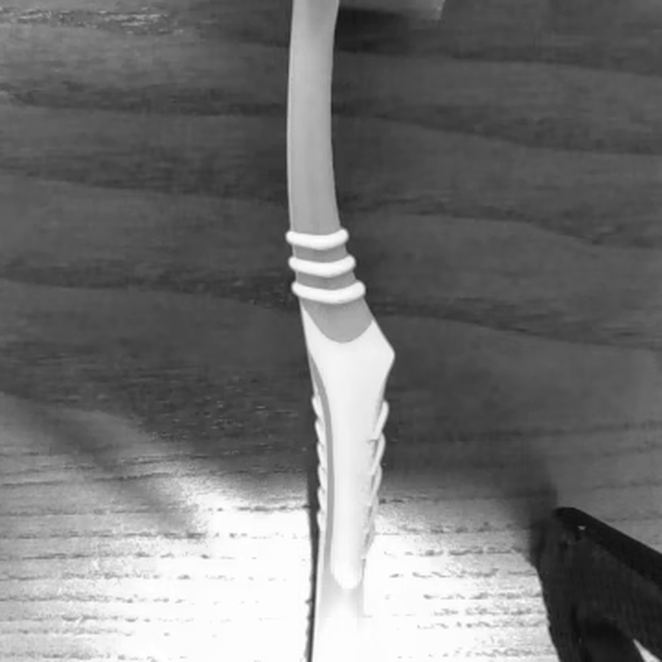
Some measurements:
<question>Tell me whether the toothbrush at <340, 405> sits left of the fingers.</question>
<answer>No</answer>
